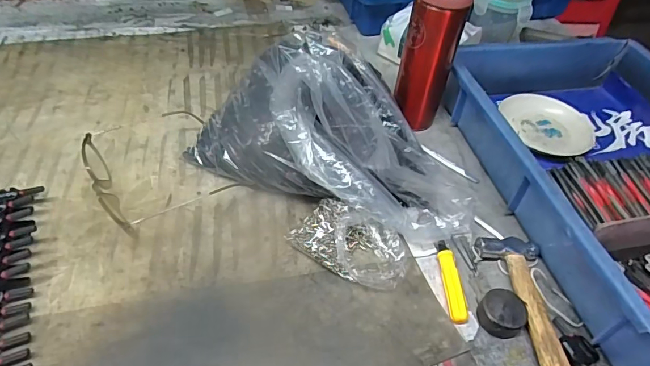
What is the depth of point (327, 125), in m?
0.360
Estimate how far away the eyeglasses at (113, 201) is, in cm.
46.4
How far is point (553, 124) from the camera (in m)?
0.553
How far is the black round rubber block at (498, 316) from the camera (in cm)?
38.1
